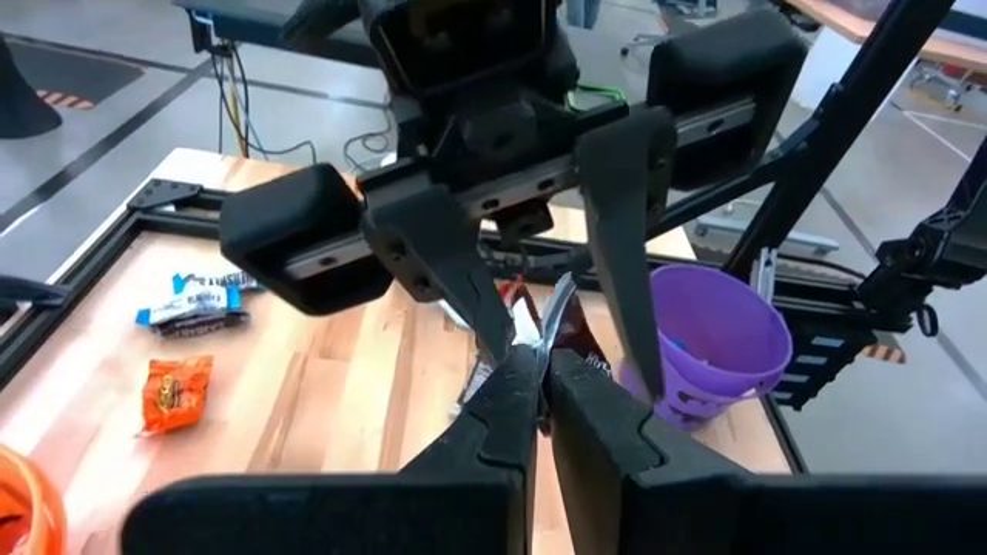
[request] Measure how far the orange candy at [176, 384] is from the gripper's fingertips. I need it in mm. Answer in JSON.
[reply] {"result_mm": 437}
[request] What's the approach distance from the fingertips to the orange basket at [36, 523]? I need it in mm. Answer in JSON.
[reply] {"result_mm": 103}
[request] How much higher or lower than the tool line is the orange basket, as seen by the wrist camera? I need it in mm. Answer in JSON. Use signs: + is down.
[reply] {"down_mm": 151}
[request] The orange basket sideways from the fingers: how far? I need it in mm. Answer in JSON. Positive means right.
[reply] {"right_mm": -251}
